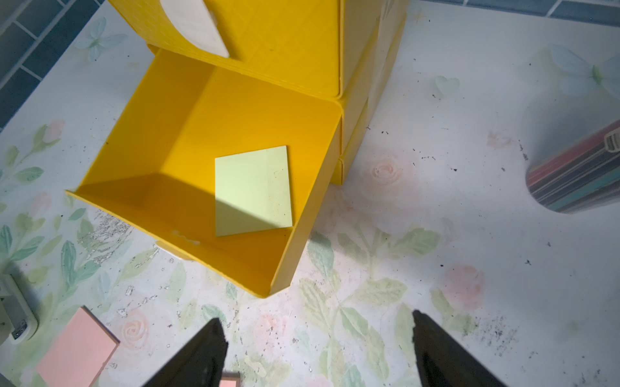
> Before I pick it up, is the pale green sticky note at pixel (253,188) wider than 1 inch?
yes
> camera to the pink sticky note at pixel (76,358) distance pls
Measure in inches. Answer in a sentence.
The estimated depth of the pink sticky note at pixel (76,358) from the camera is 11 inches.
